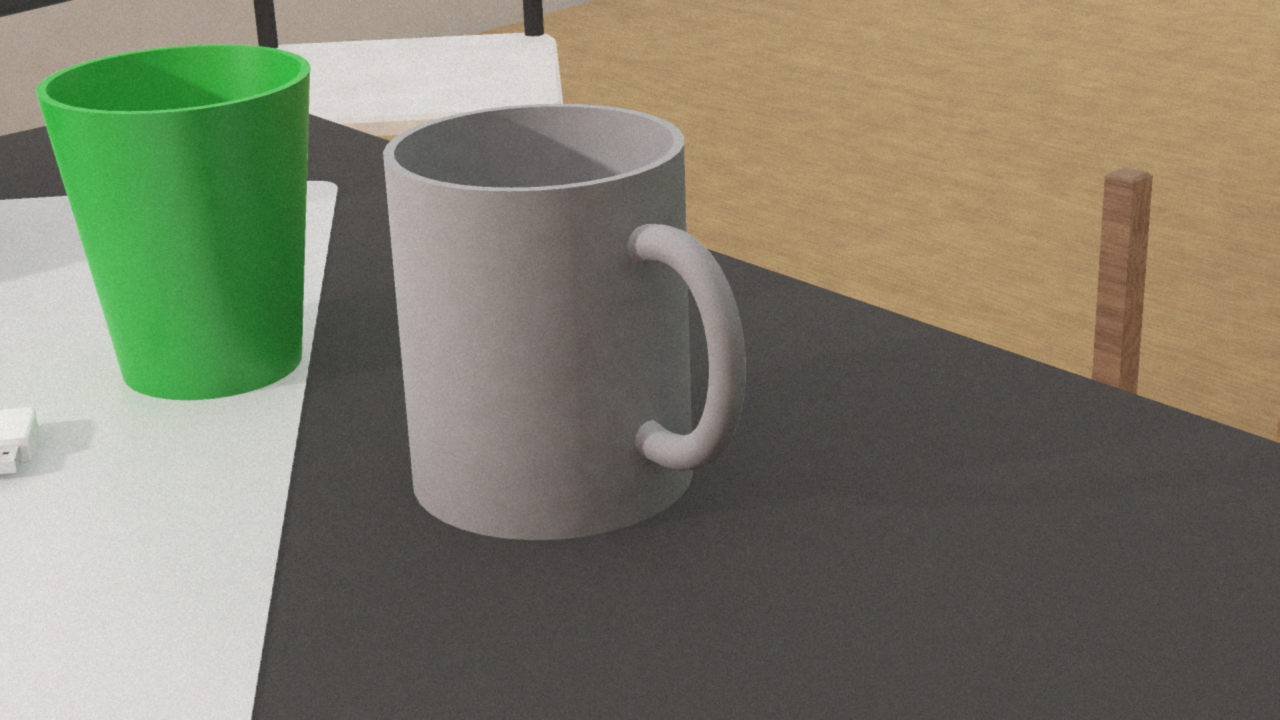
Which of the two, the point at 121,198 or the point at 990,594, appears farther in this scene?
the point at 121,198

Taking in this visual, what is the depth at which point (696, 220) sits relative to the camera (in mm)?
3389

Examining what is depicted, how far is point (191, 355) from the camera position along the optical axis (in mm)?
635

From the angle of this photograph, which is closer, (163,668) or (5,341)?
(163,668)

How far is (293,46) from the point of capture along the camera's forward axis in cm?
273.9

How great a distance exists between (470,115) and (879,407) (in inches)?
6.41

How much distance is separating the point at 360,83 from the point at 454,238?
2.070 metres

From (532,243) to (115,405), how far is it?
202 mm

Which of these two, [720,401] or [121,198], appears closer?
[720,401]

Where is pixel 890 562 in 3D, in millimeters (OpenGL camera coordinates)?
(69, -56, -527)

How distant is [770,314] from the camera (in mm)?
699

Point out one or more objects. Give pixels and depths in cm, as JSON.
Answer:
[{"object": "cup", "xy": [190, 209], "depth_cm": 60.9}]

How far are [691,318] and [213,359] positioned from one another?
0.566ft

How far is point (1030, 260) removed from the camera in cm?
314.5

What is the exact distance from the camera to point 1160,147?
3691mm

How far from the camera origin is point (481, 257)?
51.5cm

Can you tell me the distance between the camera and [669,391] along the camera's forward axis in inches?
21.66

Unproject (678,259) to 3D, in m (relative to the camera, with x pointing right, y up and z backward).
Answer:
(0.010, 0.027, -0.508)
